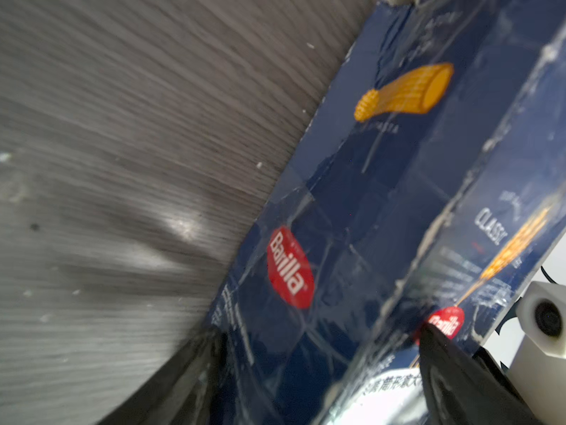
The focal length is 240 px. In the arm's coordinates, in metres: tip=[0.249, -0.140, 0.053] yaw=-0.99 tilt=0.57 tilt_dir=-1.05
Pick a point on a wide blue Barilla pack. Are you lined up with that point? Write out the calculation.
Wide blue Barilla pack: at (401, 139)
Going straight down, the gripper lands at: (274, 275)
Error right in the picture ≈ 0.025 m
Error up in the picture ≈ 0.073 m
Picture right, in the arm's axes = (cos(yaw), sin(yaw)) = (cos(-0.99), sin(-0.99)) = (0.549, -0.836)
Picture up, in the arm's axes = (-sin(yaw), cos(yaw)) = (0.836, 0.549)
Move = error right · picture right + error up · picture up = 0.025 · (0.549, -0.836) + 0.073 · (0.836, 0.549) = (0.075, 0.019) m
Goal = tip + move = (0.249, -0.140) + (0.075, 0.019) = (0.324, -0.121) m
Length of the move = √(0.075² + 0.019²) = 0.077 m
Lined up (within 0.02 m)? 0.077 ≥ 0.02, so no
